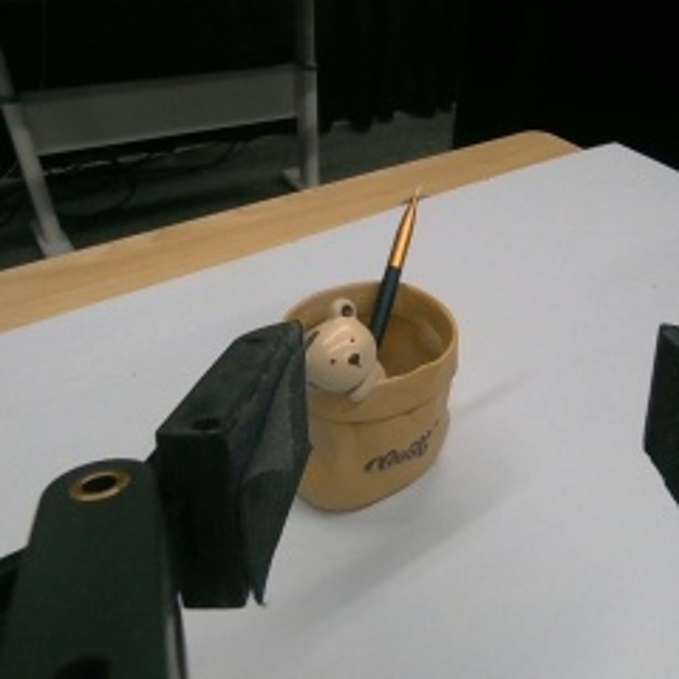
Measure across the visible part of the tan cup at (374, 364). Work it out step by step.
Real span: about 9.9 cm
Endpoints: (369, 281), (383, 498)
Span in the image = sqrt((383 - 369)^2 + (498 - 281)^2) = 217 px
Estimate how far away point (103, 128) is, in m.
1.502
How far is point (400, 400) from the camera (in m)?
0.244
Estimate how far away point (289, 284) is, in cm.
41.1
